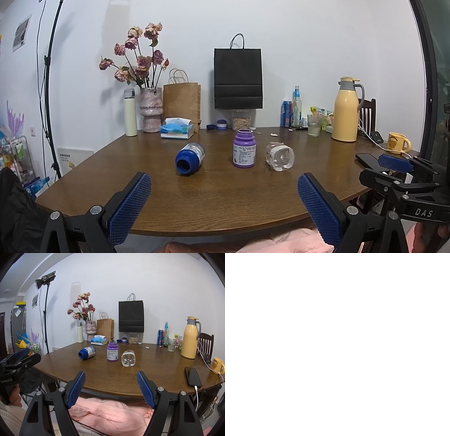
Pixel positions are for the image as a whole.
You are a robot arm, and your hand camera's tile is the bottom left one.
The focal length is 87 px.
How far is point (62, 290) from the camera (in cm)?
102.6
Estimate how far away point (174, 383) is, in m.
0.239
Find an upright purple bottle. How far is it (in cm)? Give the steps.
Pixel: (112, 351)
Endpoints: (112, 341), (112, 361)
Span in the image = 361 − 341 = 20 px
Physical span ≈ 10.7 cm
Depth = focal length × physical span ÷ span in the image = 87 × 10.7 ÷ 20 = 46.5 cm
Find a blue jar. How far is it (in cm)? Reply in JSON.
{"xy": [87, 353], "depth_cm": 46.9}
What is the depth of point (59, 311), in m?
1.132
